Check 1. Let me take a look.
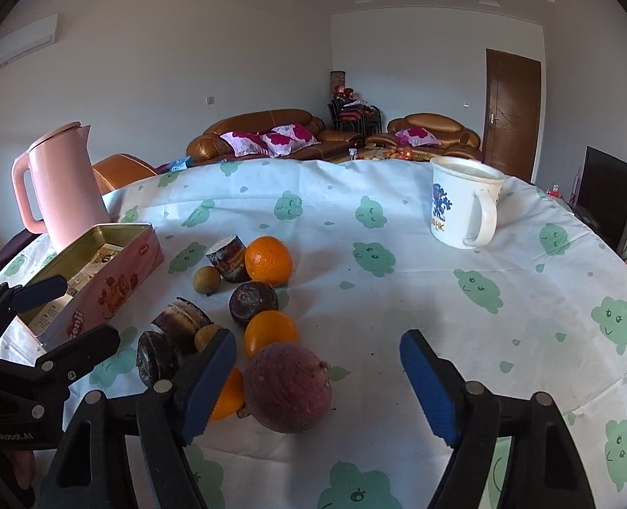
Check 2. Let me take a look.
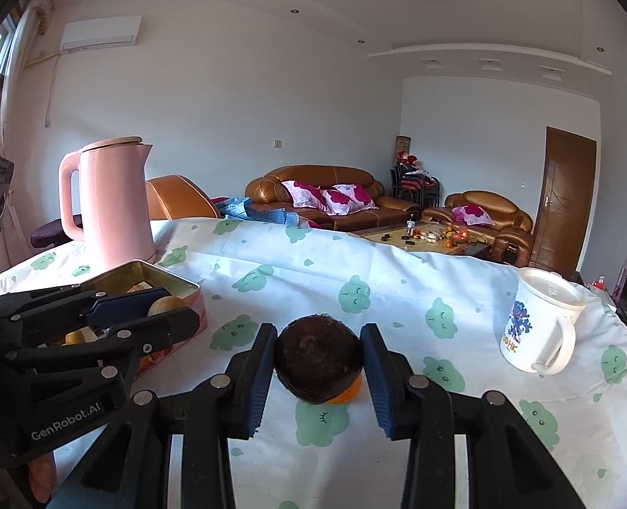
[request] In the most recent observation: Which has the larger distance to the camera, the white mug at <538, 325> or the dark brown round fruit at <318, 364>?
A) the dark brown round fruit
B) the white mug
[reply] B
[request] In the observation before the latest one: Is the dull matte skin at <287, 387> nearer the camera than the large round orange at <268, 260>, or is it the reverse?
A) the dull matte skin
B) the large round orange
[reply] A
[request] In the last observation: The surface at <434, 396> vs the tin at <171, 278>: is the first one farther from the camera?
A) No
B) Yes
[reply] A
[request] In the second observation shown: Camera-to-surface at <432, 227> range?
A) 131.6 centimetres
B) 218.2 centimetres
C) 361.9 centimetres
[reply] B
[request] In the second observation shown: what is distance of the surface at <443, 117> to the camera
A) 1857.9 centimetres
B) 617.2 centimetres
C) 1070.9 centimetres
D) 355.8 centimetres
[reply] D
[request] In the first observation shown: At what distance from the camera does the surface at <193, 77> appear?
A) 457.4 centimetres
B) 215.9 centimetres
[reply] B
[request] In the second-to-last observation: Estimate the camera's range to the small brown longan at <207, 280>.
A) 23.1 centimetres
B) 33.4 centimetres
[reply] A
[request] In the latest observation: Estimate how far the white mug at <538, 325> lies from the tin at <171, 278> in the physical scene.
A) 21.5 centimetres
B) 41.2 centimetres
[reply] B
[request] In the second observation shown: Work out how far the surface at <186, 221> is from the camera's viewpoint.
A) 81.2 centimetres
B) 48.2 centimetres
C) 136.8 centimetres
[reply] B
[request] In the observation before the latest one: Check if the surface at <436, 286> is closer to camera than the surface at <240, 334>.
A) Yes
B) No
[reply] B
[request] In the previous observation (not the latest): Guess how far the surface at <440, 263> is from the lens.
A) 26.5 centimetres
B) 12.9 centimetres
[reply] A
